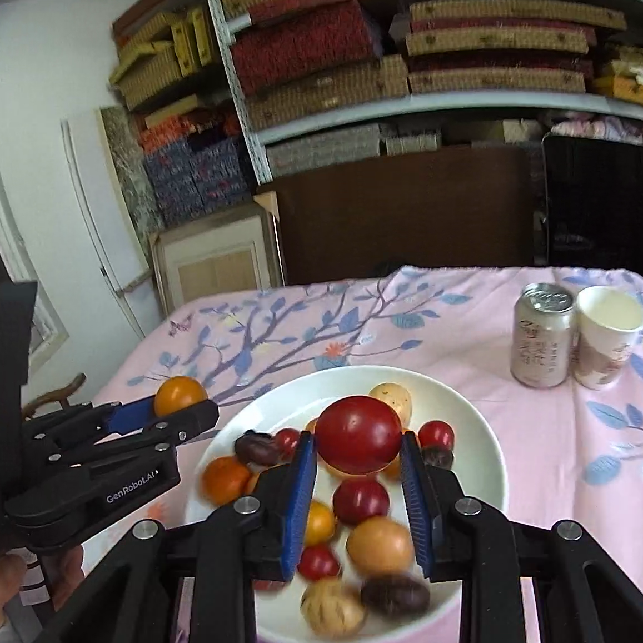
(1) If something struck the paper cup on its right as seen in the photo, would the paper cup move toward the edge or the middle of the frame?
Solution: the middle
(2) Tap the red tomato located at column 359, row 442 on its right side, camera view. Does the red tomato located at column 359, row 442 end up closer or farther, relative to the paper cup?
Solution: farther
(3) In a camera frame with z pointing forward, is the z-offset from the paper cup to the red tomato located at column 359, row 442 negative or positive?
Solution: negative
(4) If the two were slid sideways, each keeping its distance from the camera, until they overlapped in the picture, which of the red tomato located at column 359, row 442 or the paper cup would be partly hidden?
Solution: the paper cup
